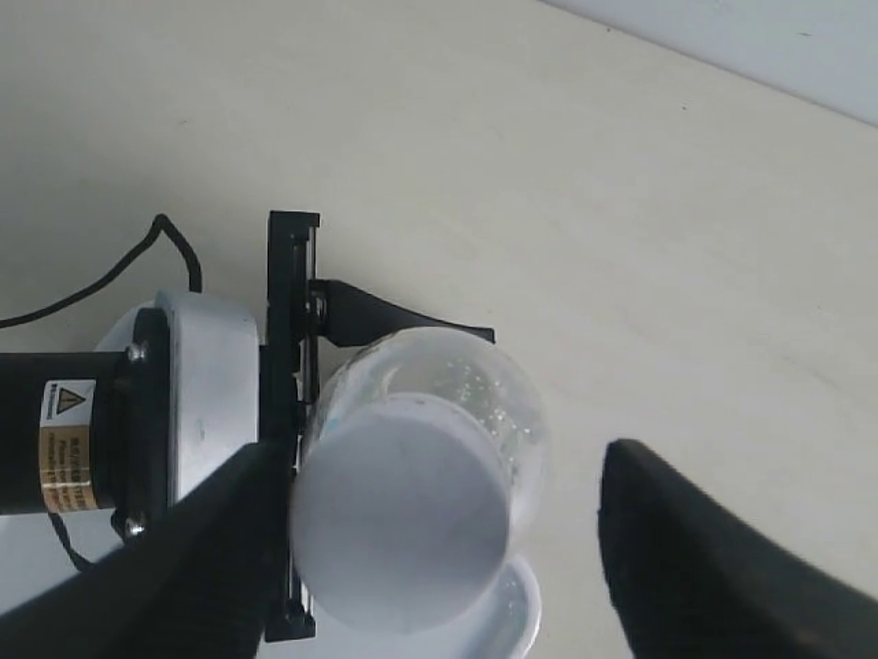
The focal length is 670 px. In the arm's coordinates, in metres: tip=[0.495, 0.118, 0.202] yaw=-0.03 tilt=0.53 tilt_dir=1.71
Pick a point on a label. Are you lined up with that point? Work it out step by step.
Label: pixel (69, 398)
Spot straight below the gripper: (445, 493)
Offset right in the image ≈ -0.126 m
Offset up in the image ≈ 0.017 m
Image right, in the arm's axes = (cos(yaw), sin(yaw)) = (cos(-0.03), sin(-0.03)) = (1.000, -0.030)
Image up, in the arm's axes = (-sin(yaw), cos(yaw)) = (0.030, 1.000)
Move = offset right · image right + offset up · image up = -0.126 · (1.000, -0.030) + 0.017 · (0.030, 1.000) = (-0.125, 0.021) m
Target = tip + move = (0.495, 0.118) + (-0.125, 0.021) = (0.370, 0.139) m
Length of the move = √((-0.125)² + 0.021²) = 0.127 m
Lined up (within 0.02 m)? 0.127 ≥ 0.02, so no
